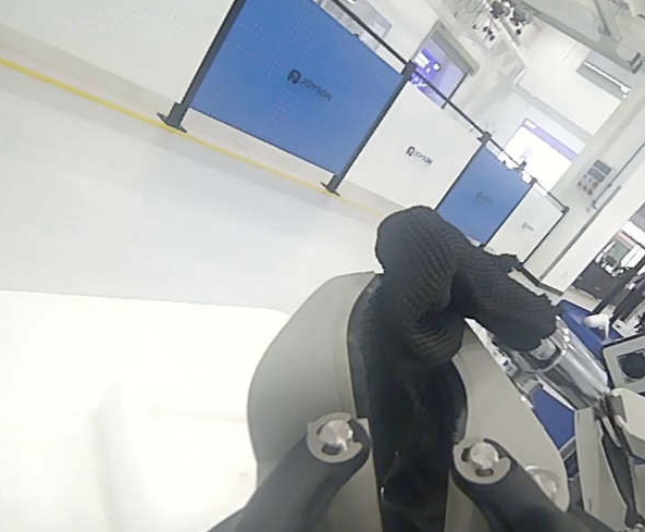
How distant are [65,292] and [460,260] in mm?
1782

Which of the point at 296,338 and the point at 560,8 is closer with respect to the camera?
the point at 296,338

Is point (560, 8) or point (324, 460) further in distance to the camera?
point (560, 8)

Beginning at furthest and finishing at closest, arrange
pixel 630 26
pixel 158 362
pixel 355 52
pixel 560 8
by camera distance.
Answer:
pixel 560 8 > pixel 630 26 > pixel 355 52 > pixel 158 362

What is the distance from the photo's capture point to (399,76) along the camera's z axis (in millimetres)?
4187

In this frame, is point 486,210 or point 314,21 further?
point 486,210

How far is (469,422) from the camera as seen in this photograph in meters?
0.11

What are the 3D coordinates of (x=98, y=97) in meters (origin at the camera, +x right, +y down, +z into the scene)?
(-1.241, -0.934, 3.265)

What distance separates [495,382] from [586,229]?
4736 mm

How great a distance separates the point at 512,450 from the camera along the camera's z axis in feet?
0.32

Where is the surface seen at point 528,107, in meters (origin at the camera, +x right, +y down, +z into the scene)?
(2.443, -1.918, 6.158)

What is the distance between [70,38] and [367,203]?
2478 millimetres

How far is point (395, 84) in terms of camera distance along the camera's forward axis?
13.759 feet

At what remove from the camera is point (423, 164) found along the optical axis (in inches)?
193.94

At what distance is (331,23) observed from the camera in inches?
143.40

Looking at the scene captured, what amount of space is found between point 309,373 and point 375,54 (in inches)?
164.51

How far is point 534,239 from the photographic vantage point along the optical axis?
5.65m

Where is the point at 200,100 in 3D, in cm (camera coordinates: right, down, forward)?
(-75.7, -103.8, 361.2)

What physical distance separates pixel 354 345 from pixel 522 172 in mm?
6035

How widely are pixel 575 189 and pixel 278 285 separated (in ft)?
11.20

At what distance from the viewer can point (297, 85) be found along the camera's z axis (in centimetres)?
381.1

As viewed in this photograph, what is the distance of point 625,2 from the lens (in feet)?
14.85

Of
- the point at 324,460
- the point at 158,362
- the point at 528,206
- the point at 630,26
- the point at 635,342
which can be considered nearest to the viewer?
the point at 324,460
